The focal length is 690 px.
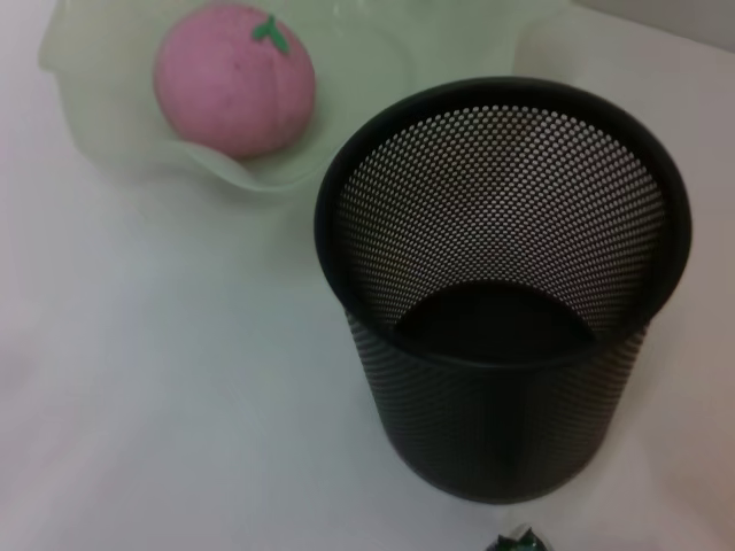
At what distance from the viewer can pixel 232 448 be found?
232 mm

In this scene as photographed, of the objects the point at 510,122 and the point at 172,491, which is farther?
the point at 172,491

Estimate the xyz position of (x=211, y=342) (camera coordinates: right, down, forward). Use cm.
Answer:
(-6.1, 2.4, 26.0)

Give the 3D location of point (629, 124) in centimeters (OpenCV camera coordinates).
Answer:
(6.0, -3.6, 16.6)

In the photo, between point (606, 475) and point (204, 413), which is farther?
point (204, 413)

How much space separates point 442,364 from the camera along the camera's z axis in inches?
5.41

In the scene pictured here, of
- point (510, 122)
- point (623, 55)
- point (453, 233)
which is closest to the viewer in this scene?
point (510, 122)

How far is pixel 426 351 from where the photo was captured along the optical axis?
0.140 meters

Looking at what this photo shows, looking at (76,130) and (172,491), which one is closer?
(172,491)

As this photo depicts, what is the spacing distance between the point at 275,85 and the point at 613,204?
152 mm

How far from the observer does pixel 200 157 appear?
0.818 ft

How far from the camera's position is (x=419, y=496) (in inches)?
8.39

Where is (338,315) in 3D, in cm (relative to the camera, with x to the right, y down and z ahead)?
(-1.4, 1.4, 26.0)

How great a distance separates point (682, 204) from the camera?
150mm

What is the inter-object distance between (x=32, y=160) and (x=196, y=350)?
151 mm

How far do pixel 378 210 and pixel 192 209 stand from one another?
0.444 ft

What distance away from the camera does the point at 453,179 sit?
0.667 ft

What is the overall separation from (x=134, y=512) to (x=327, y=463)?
6.4cm

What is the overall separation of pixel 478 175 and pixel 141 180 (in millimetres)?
178

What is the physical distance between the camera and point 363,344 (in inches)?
6.41

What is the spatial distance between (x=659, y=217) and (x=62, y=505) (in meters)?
0.203

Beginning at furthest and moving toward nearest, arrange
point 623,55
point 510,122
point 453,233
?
point 623,55
point 453,233
point 510,122

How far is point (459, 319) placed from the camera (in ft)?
0.799
